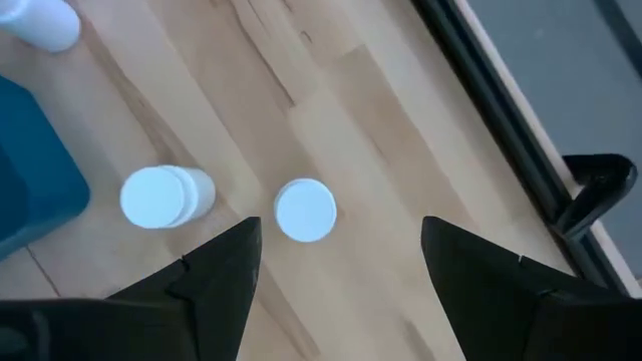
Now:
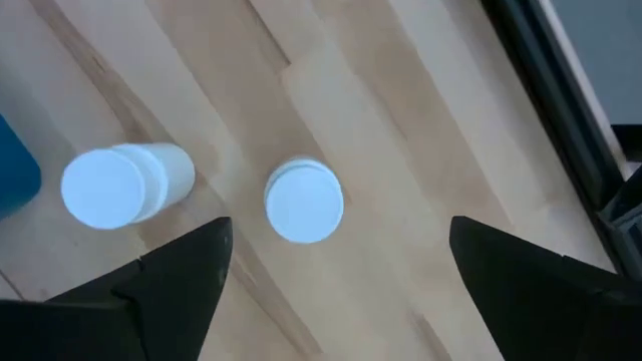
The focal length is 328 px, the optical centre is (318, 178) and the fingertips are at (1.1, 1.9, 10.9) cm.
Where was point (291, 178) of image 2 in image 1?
[296, 189]
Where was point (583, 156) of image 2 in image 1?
[538, 181]
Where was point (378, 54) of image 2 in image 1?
[367, 99]
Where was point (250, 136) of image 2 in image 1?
[262, 162]
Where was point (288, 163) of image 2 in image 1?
[292, 181]
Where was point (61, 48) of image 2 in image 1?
[114, 91]
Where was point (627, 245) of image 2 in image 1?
[580, 252]
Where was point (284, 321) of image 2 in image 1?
[287, 323]
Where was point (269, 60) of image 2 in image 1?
[278, 102]
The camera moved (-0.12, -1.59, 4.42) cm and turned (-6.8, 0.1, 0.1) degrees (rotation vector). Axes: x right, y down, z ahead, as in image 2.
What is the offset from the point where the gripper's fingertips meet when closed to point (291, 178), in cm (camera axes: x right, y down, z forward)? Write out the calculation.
In image 1: (296, 189)
Lens distortion: small
Corrected for the turn = (296, 189) rotated by (6.8, -0.1, -0.1) degrees = (295, 150)
Parallax in y = 150 - 178 = -28 px
Pixels from centre = 150 - 178 = -28 px
Depth = (focal length * move down - pixels from centre * move ahead) / parallax = (328 * (-1.59) - (-28) * 4.42) / (-28) = (-521.52 - (-123.76)) / (-28) = -397.76 / (-28) = 14.2 cm
Right of the camera = (x - centre x) * depth / focal length = (291 - 318) * 14.2 / 328 = -1.2 cm
Down from the camera = (y - centre y) * depth / focal length = (178 - 178) * 14.2 / 328 = 0.0 cm
From the fingertips = (right, down, depth) - fingertips = (-1.2, 0.0, 14.2) - (1.1, 1.9, 10.9) = (-2.3, -1.9, 3.3) cm
If I closed now, would that point be between the fingertips? no
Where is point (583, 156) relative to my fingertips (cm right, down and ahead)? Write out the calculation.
In image 1: (538, 181)
Lens distortion: small
Corrected for the turn = (538, 181) rotated by (6.8, -0.1, -0.1) degrees = (538, 142)
Parallax in x = 538 - 583 = -45 px
Pixels from centre = 538 - 318 = 220 px
Depth = (focal length * move right - pixels from centre * move ahead) / parallax = (328 * (-0.12) - 220 * 4.42) / (-45) = (-39.36 - 972.4) / (-45) = -1011.76 / (-45) = 22.5 cm
Right of the camera: about 18.5 cm
Down from the camera: about -1.5 cm
From the fingertips = (right, down, depth) - fingertips = (18.5, -1.5, 22.5) - (1.1, 1.9, 10.9) = (17.4, -3.4, 11.6) cm
If I closed now, would that point be between the fingertips? no
